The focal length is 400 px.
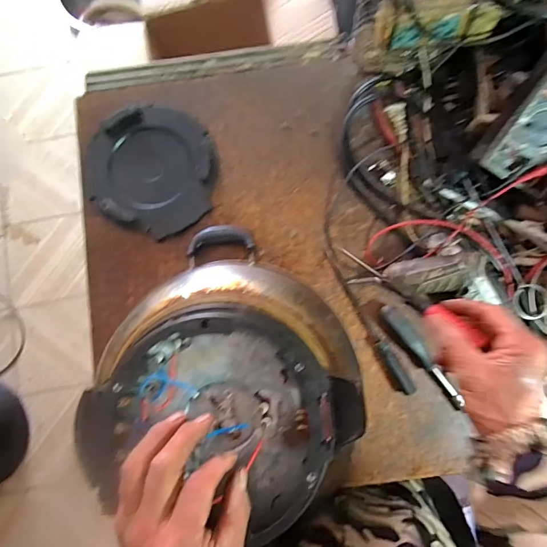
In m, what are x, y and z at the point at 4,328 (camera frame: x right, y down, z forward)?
(-0.912, 0.185, 1.358)

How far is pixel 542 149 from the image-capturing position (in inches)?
19.85

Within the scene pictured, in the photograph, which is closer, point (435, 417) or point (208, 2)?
point (435, 417)

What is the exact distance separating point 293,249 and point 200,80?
0.968ft

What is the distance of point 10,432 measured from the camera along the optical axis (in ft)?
4.083

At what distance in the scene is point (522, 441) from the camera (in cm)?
29.7

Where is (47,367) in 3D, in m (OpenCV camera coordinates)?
(-0.747, 0.312, 1.320)

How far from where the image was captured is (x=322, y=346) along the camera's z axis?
406mm

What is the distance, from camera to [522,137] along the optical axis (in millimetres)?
503

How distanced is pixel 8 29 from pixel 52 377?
51.14 inches

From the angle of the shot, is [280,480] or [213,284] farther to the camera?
[213,284]

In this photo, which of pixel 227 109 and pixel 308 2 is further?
pixel 308 2

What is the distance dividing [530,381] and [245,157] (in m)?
0.435

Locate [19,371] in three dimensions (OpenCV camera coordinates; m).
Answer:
(-0.813, 0.313, 1.279)

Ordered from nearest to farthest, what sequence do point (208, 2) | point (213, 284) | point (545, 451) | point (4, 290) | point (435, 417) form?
point (545, 451) < point (213, 284) < point (435, 417) < point (208, 2) < point (4, 290)

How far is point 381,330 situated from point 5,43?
1.749m

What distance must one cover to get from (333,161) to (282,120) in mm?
95

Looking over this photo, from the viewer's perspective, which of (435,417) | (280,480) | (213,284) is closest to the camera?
(280,480)

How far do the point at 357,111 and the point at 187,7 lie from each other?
881 mm

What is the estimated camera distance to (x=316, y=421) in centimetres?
34.2

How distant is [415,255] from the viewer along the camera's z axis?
0.550m

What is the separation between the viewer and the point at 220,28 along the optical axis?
1213 millimetres

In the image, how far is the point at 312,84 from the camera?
0.586 metres
